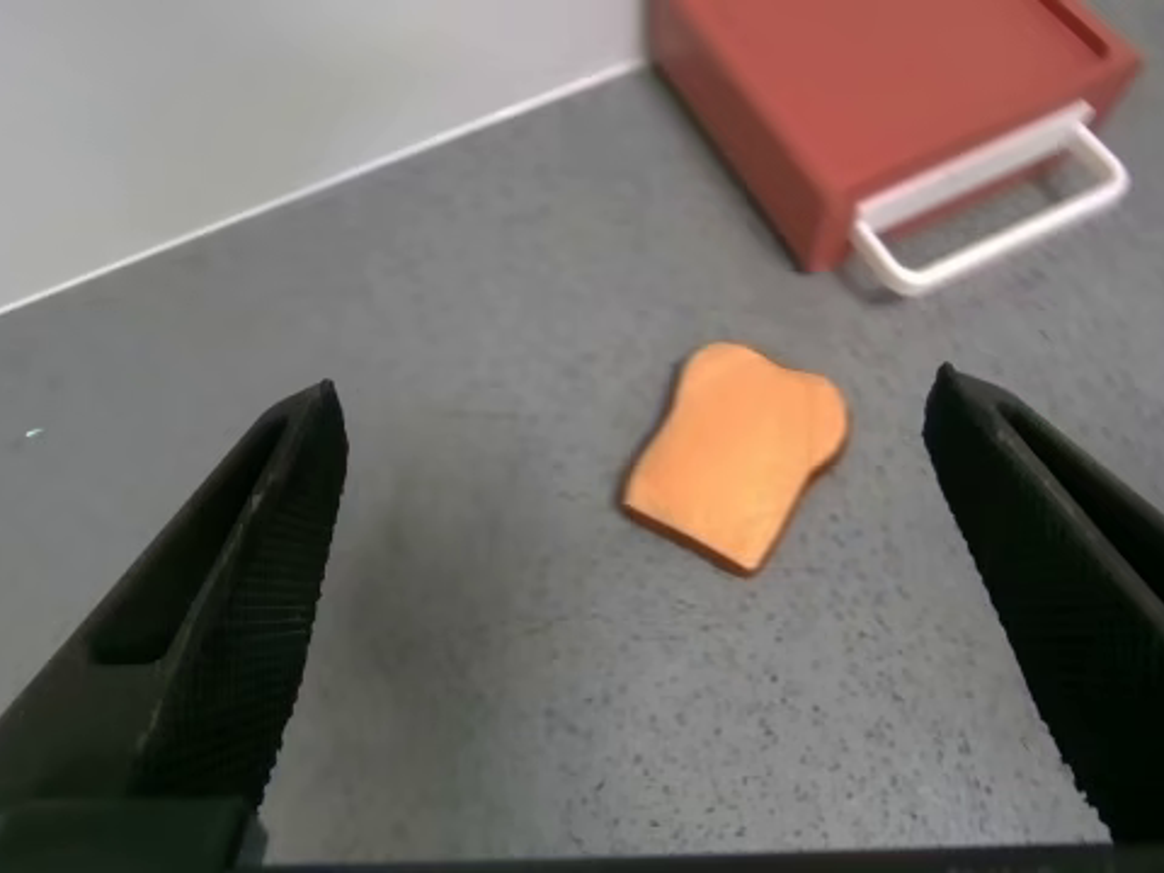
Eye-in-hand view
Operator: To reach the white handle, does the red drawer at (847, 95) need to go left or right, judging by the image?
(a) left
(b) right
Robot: (b) right
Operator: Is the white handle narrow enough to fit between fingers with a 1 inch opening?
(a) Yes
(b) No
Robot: (b) No
